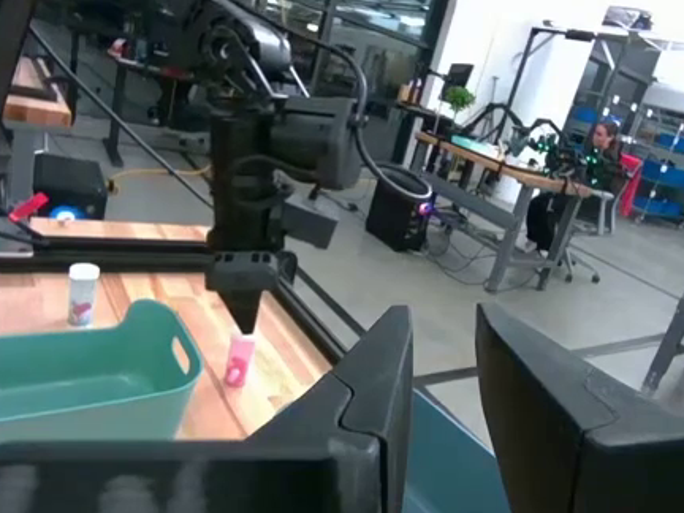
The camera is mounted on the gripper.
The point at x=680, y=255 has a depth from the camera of 471.7 centimeters.
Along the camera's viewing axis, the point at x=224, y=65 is 41.6 centimeters out.
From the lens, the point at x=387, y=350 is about 8.4 centimeters away.
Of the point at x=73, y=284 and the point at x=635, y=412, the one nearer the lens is the point at x=635, y=412.
